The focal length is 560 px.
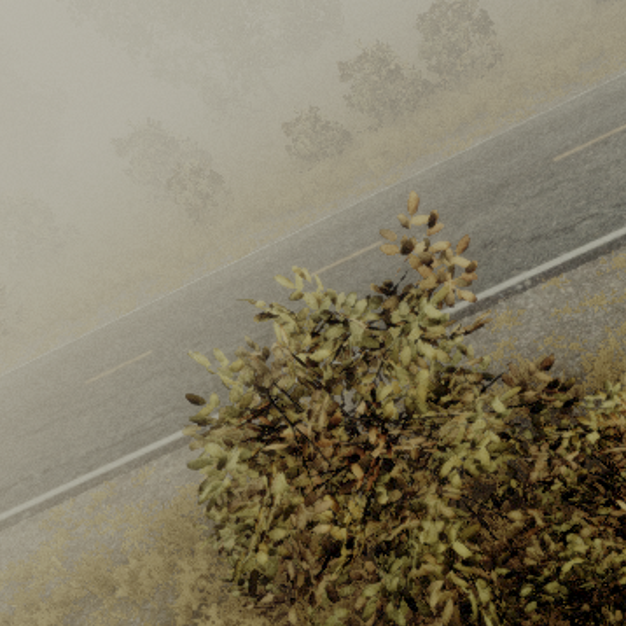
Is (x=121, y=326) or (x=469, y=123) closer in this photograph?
(x=121, y=326)

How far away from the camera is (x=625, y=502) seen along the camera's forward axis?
10.9 feet

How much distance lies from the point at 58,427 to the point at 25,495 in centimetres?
186

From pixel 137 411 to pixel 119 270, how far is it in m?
11.7

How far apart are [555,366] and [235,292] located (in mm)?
8806

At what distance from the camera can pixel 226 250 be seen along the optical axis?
59.6 feet

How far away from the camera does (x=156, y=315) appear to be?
15.7 meters

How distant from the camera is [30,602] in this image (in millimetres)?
7976

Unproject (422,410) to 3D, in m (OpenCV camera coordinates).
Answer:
(0.74, 0.65, 3.61)

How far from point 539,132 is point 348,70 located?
28.6 feet

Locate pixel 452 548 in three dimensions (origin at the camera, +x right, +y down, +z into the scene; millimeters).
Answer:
(989, 1676, 3718)

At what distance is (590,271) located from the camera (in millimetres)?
8398

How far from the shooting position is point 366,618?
3.75m

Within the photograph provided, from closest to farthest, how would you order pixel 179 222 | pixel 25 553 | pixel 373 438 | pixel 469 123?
pixel 373 438
pixel 25 553
pixel 469 123
pixel 179 222

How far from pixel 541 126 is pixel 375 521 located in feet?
41.9

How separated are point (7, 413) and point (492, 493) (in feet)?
42.2

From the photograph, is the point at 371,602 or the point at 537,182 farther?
the point at 537,182

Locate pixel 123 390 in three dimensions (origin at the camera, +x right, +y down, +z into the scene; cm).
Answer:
(-391, 174, 1266)

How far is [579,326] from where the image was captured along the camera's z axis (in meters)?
7.54

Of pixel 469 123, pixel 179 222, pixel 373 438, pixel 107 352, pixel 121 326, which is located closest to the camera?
pixel 373 438

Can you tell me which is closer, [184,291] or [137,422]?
[137,422]
